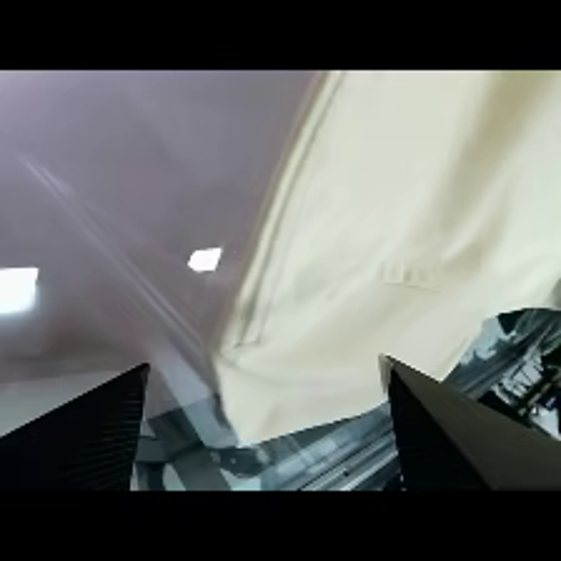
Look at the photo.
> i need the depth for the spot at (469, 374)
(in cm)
73.8 cm
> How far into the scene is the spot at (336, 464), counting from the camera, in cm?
50.8 cm
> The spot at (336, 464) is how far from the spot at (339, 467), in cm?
1.4 cm
